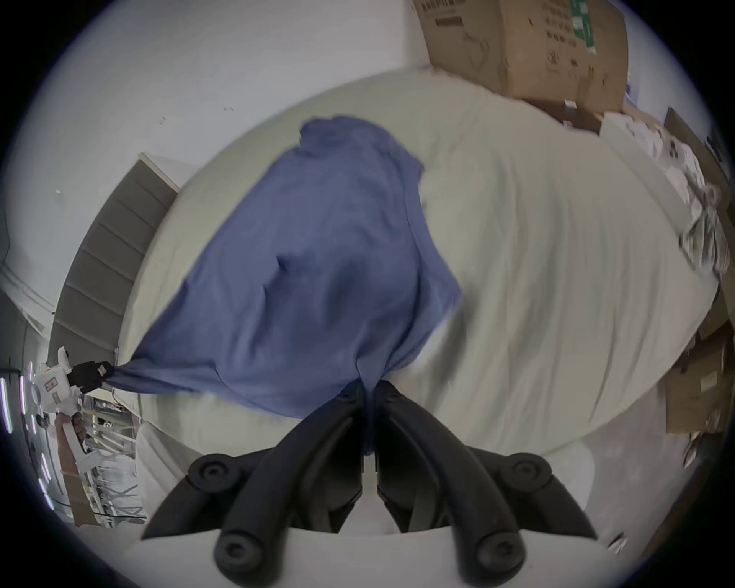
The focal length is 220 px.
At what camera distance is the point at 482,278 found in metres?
0.179

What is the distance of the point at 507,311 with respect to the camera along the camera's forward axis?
0.163 meters

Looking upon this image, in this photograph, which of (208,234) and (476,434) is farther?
(208,234)

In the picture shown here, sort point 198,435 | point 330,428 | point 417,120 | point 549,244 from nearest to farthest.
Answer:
point 330,428 < point 549,244 < point 198,435 < point 417,120

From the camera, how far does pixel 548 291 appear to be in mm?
155

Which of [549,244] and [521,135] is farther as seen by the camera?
[521,135]

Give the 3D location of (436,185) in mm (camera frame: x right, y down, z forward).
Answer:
(86, -136, 240)

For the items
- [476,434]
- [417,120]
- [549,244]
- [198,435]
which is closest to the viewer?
[476,434]

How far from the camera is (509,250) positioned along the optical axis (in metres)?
0.180

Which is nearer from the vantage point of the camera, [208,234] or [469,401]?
[469,401]

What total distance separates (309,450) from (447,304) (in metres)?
0.159

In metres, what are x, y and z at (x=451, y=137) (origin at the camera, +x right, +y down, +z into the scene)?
(0.136, -0.254, 0.275)

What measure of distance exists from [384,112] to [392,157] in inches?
9.31

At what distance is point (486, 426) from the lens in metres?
0.138

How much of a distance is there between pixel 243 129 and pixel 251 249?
951 mm

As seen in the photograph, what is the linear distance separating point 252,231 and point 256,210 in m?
0.052

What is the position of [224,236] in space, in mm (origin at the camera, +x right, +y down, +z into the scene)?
(-273, -112, 348)

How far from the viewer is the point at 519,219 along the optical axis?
0.188 m

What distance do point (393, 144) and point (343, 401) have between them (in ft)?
1.158

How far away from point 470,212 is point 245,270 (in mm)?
304

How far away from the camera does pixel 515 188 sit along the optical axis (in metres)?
0.203

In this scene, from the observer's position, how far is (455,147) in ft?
0.858

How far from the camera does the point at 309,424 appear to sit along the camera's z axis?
70mm
